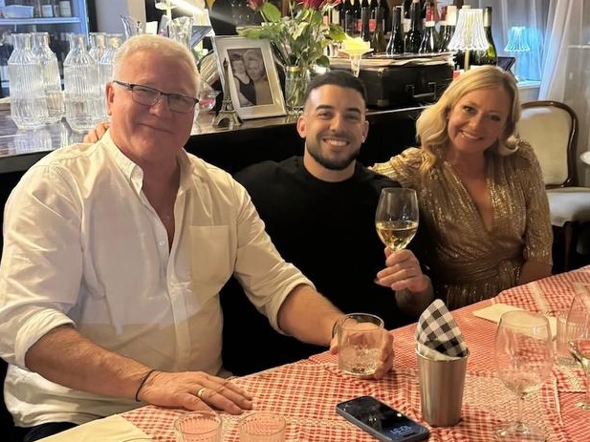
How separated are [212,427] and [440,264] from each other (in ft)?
4.88

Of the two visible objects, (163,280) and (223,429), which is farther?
(163,280)

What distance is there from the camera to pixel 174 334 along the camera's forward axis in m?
1.71

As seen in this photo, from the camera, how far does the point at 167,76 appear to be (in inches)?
68.2

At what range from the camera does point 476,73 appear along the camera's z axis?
2.44 meters

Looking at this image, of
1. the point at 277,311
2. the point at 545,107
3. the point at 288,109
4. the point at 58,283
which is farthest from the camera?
the point at 545,107

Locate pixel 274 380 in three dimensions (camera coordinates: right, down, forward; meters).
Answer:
(-0.04, 0.31, 1.37)

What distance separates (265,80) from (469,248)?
3.31 ft

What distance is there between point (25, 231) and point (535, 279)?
170cm

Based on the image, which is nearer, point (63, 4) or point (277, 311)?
point (277, 311)

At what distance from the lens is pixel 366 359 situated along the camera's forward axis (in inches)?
55.4

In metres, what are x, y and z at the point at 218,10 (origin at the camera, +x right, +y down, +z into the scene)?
(-0.44, -1.21, 3.98)

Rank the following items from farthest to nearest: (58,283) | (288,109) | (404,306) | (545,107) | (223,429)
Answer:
(545,107), (288,109), (404,306), (58,283), (223,429)

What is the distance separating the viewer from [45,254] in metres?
1.53

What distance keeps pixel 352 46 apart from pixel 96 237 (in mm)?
1820

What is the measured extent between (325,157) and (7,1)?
10.4 ft

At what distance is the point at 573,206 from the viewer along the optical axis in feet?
12.7

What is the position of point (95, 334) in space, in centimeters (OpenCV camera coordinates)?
(-47, 27, 165)

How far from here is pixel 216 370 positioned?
184 centimetres

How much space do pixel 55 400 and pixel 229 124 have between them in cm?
126

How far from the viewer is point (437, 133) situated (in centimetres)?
247

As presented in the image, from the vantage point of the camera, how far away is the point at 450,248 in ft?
7.88

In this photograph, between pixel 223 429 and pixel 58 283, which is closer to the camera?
pixel 223 429
